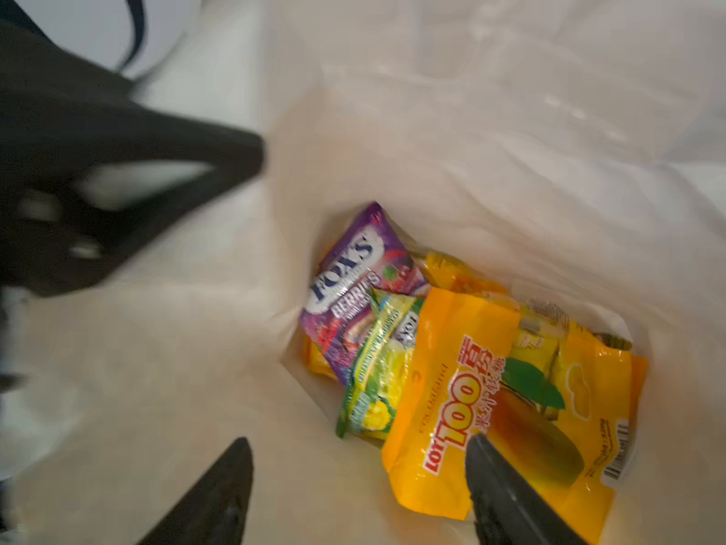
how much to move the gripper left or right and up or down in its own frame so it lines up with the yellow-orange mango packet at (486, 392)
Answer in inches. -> Right: 3.4 inches, then down: 2.8 inches.
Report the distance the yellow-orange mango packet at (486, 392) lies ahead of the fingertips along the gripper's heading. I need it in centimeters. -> About 8.8 centimeters.
